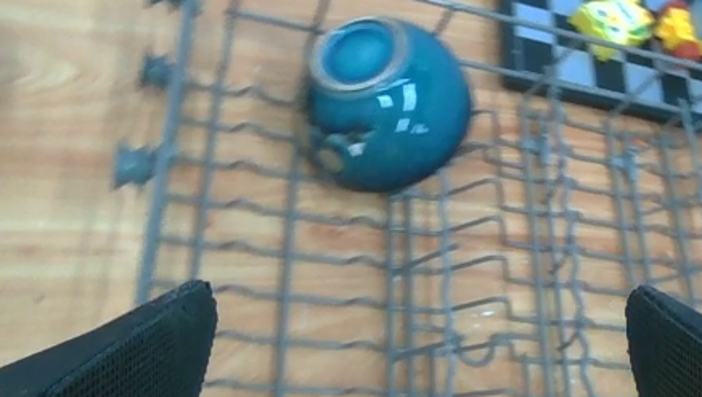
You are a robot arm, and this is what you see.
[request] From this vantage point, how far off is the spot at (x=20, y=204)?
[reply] Close to 43.4 cm.
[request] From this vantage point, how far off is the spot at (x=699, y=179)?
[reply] Close to 57.7 cm.
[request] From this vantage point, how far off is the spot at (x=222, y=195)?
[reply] Close to 47.1 cm.
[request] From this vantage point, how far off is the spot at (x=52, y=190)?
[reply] Close to 44.3 cm.
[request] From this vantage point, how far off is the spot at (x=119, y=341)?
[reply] Close to 11.0 cm.
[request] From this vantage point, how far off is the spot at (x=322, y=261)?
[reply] Close to 46.9 cm.
